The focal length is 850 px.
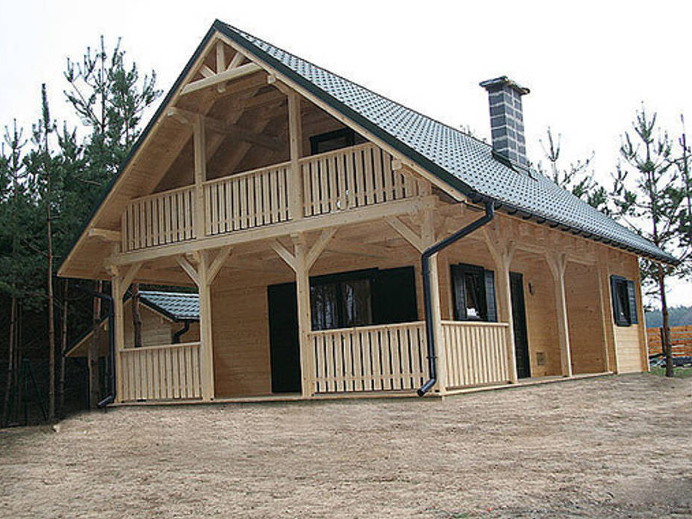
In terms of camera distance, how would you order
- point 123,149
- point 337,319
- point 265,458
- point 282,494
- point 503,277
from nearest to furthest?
point 282,494 → point 265,458 → point 503,277 → point 337,319 → point 123,149

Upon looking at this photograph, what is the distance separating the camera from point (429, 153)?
1211 centimetres

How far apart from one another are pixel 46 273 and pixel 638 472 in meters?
18.9

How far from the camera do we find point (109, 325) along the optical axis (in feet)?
53.0

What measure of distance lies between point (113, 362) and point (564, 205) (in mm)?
9396

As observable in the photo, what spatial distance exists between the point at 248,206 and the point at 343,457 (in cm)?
548

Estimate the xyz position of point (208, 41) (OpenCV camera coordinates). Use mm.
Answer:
(-2261, -3568, 13884)

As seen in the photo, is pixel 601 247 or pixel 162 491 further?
pixel 601 247

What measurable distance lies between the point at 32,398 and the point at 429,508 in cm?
2016

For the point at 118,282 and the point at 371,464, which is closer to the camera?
the point at 371,464

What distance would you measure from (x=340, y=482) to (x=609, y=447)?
3001 mm

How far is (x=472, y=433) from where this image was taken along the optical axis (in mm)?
10255

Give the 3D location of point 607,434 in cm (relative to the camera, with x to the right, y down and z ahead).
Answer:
(311, 208, 1010)

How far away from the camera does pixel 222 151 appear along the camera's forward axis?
16665mm

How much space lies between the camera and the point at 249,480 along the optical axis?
941 cm

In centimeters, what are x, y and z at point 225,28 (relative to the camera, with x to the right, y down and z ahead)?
(-193, -371, 1359)

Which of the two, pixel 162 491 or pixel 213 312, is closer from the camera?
pixel 162 491

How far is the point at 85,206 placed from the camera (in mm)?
23119

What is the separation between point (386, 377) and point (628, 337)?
9056 millimetres

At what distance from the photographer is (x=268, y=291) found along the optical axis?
17.1 meters

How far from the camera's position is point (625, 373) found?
1822 centimetres

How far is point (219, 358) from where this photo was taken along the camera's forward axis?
17.7m

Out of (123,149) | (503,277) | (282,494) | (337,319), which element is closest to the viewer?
(282,494)
